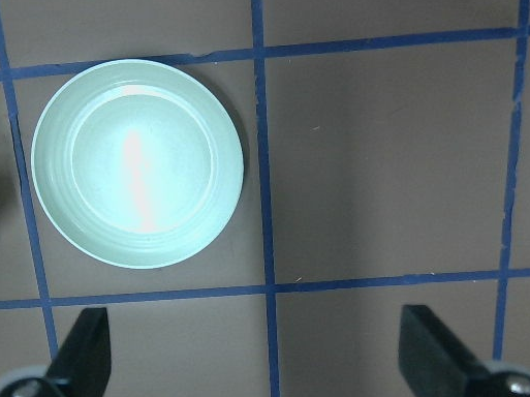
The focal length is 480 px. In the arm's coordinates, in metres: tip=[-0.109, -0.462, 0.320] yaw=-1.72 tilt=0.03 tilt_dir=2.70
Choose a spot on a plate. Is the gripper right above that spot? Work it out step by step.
Plate: at (138, 154)
Going straight down, the gripper lands at: (241, 167)
Gap right in the image ~ -0.098 m
Gap up in the image ~ 0.011 m
Image right, in the arm's axes = (cos(yaw), sin(yaw)) = (cos(-1.72), sin(-1.72)) = (-0.149, -0.989)
Image up, in the arm's axes = (-sin(yaw), cos(yaw)) = (0.989, -0.149)
Move = gap right * image right + gap up * image up = -0.098 * (-0.149, -0.989) + 0.011 * (0.989, -0.149) = (0.025, 0.095) m
Target = tip + move = (-0.109, -0.462) + (0.025, 0.095) = (-0.084, -0.367) m
Distance to move = sqrt(0.025**2 + 0.095**2) = 0.098 m
Lined up (within 0.02 m)? 0.098 >= 0.02, so no
